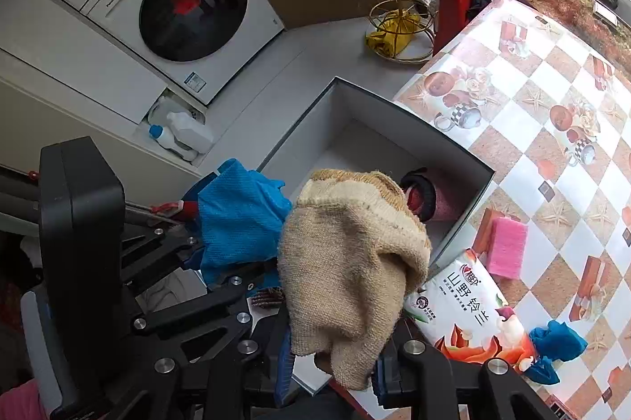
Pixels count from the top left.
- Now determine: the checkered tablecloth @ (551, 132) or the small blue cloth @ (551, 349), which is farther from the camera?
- The checkered tablecloth
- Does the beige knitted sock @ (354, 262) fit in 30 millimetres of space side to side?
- Nope
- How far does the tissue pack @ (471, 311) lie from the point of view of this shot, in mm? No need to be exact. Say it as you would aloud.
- Two hundred thirty-seven millimetres
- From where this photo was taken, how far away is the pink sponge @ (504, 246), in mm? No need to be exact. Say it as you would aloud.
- Two hundred seventy-eight millimetres
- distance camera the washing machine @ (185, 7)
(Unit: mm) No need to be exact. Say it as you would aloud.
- Seven hundred thirty-four millimetres
